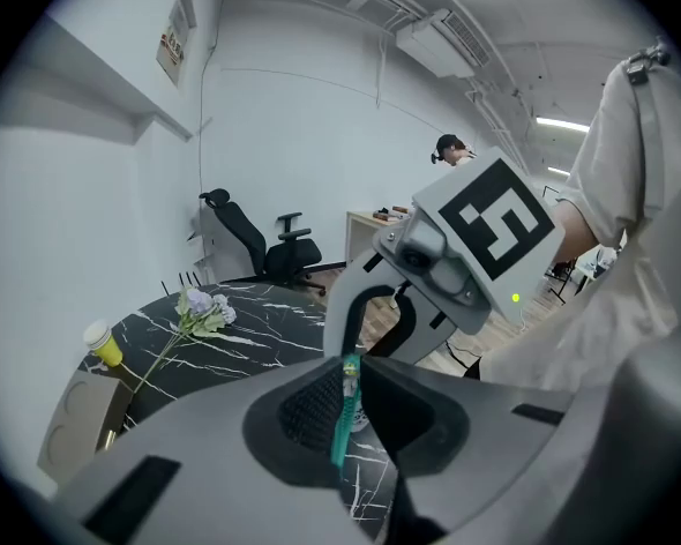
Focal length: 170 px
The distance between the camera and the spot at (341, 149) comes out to 1.63 m.
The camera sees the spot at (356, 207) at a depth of 2.03 m.
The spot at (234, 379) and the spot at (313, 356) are 0.17 m apart.
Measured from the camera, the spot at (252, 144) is 1.26 m away.
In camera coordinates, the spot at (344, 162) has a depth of 1.71 m.
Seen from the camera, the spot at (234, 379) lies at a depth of 0.28 m.
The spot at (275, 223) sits 1.69 m from the camera.
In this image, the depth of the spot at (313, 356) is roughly 0.36 m.
